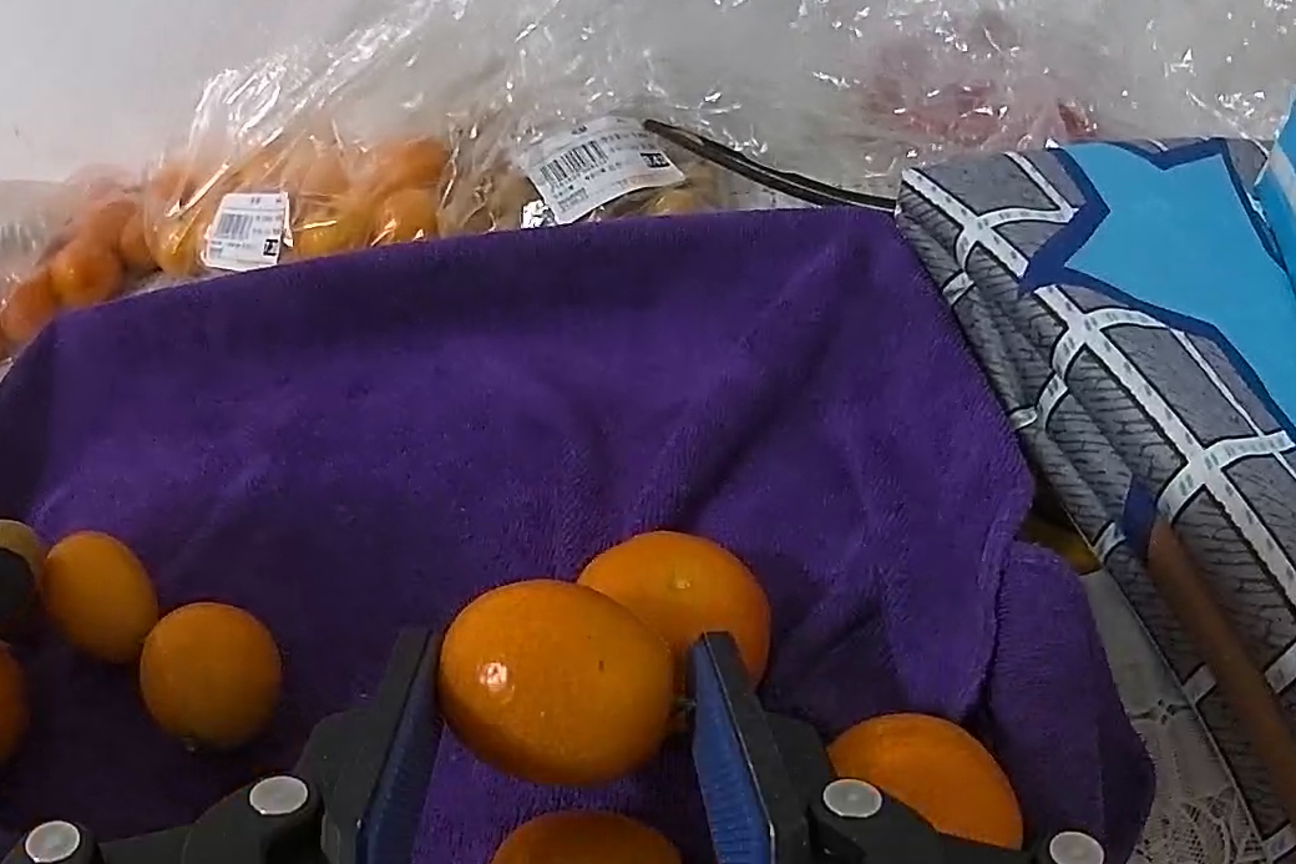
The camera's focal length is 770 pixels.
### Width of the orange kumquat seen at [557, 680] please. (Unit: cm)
about 3.4 centimetres

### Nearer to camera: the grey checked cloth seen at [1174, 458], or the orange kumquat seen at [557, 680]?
the orange kumquat

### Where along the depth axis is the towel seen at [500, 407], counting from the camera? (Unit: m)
about 0.224 metres

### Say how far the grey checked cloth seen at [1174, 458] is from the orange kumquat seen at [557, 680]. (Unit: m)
about 0.129 metres

